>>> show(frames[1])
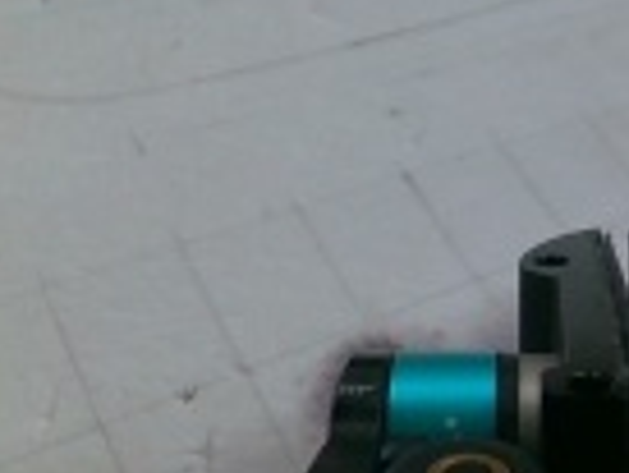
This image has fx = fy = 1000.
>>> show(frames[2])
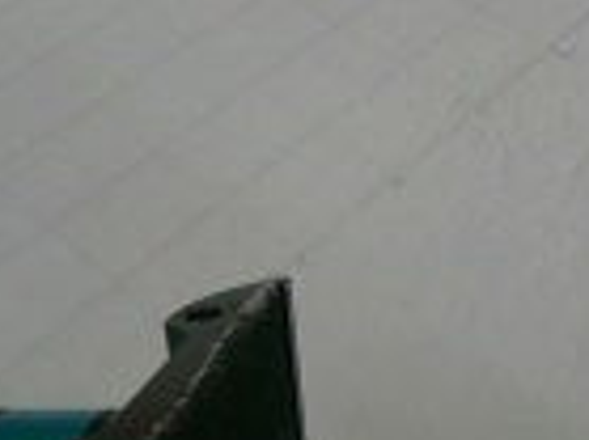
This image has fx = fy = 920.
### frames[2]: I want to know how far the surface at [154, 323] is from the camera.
about 6.4 inches

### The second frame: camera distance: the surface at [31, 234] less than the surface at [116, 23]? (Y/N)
Y

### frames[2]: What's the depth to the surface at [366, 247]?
about 6.5 inches

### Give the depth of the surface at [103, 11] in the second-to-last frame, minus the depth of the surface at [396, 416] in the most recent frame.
1.8 inches

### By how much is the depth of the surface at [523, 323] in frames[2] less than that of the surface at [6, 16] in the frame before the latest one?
1.5 inches

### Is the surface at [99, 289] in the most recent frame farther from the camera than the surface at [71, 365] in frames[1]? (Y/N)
Y

